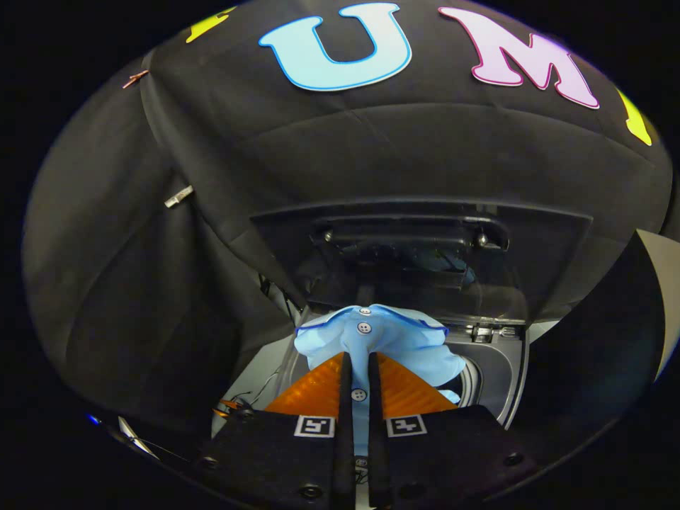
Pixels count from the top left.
The washing machine @ x=504, y=375: less than 50 centimetres from camera? Write 1 for yes and 0 for no.
1

Does point x=260, y=318 fall at a range of less than 50 centimetres from the camera? Write 1 for yes and 0 for no.
0

For point x=300, y=401 and point x=278, y=315, whose distance to the camera is larger? Tell me briefly.
Probably point x=278, y=315.

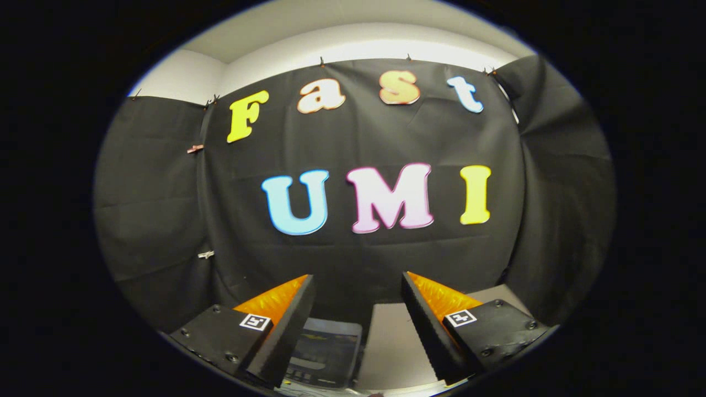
Point x=245, y=119: less than 48 centimetres from camera? Write 1 for yes and 0 for no.
0

Does point x=472, y=179 fall at a range of less than 130 centimetres from the camera? Write 1 for yes and 0 for no.
1

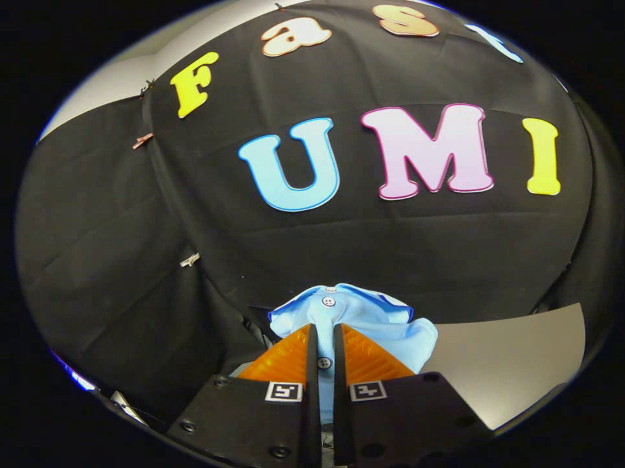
Point x=299, y=97: less than 100 centimetres from camera? Write 1 for yes and 0 for no.
1

Does point x=221, y=294 fall at a range of less than 200 centimetres from the camera? Write 1 for yes and 0 for no.
1

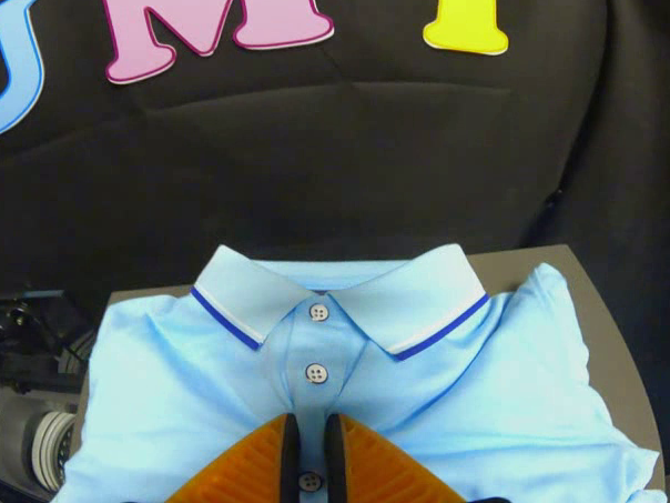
Point x=426, y=102: less than 20 centimetres from camera? Write 1 for yes and 0 for no.
0

Does point x=394, y=463 fall at a range of less than 4.9 centimetres from the camera? Write 1 for yes and 0 for no.
0

